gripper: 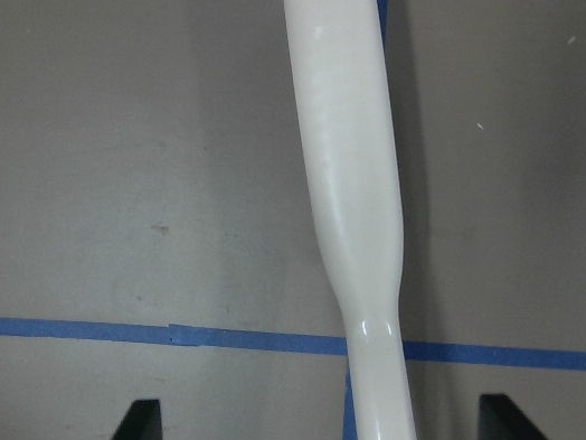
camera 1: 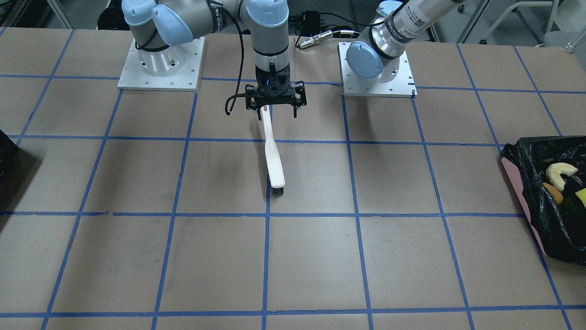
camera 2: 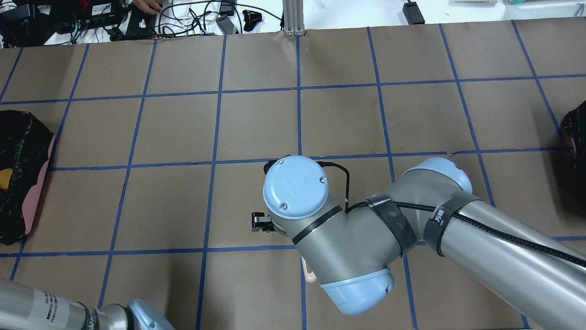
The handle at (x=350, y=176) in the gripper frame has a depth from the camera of 212 mm.
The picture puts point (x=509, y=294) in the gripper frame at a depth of 272 mm.
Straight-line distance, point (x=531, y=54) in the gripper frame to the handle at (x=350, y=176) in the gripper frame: 128 mm.
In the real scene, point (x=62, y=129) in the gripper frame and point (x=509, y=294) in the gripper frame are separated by 251 mm, point to point.
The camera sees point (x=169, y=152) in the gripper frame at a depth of 275 mm.
